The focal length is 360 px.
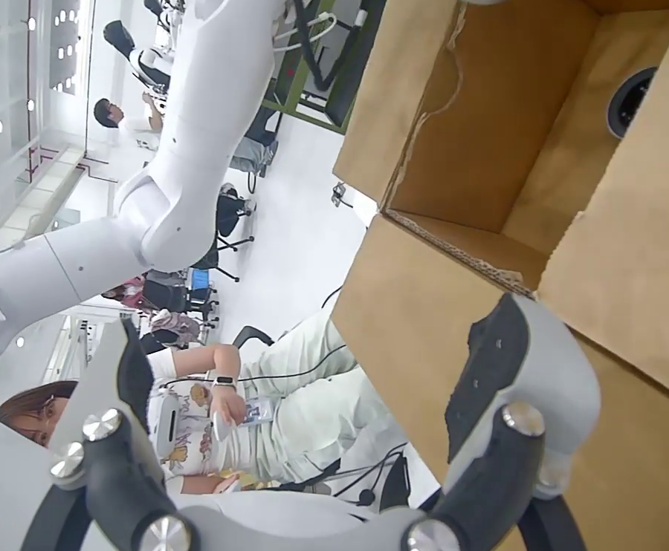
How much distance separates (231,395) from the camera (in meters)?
0.986

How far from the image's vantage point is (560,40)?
0.320 m

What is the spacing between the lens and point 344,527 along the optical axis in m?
0.368

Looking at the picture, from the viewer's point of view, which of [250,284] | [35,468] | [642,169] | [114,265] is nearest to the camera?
[642,169]

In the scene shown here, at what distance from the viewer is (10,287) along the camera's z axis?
0.350 metres

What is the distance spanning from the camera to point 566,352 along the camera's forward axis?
0.081m

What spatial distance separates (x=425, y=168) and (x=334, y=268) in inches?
68.24

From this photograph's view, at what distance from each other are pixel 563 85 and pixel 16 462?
572 millimetres

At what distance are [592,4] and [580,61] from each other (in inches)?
1.83

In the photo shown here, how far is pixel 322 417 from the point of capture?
847mm

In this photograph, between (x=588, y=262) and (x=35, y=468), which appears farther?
(x=35, y=468)

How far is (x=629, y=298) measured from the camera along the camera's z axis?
0.485 feet

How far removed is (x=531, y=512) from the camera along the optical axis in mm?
72

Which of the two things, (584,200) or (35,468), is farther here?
(584,200)

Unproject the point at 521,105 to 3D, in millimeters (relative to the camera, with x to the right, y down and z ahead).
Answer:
(170, -156, 334)

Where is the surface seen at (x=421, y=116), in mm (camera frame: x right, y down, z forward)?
(71, -133, 307)

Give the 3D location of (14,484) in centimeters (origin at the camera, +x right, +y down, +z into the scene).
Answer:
(-23.2, 15.0, 21.8)

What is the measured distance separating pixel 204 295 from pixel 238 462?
10.889 ft

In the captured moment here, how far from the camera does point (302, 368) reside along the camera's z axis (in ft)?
3.213

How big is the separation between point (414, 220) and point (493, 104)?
127 mm

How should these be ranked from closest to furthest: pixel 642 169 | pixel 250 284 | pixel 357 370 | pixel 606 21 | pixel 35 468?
pixel 642 169 → pixel 35 468 → pixel 606 21 → pixel 357 370 → pixel 250 284

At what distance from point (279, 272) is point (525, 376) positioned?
108.50 inches
